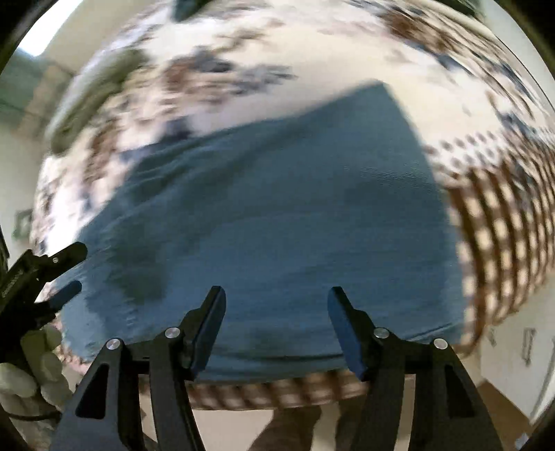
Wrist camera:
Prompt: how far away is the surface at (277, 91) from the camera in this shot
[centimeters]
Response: The depth is 21.8 centimeters.

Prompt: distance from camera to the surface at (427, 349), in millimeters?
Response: 61 millimeters or so.

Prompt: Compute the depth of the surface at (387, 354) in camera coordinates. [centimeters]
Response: The depth is 6.0 centimeters.

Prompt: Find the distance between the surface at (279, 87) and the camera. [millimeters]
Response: That's 218 millimeters.

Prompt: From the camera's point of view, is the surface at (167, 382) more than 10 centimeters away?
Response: no

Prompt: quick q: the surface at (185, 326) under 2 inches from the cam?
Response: no

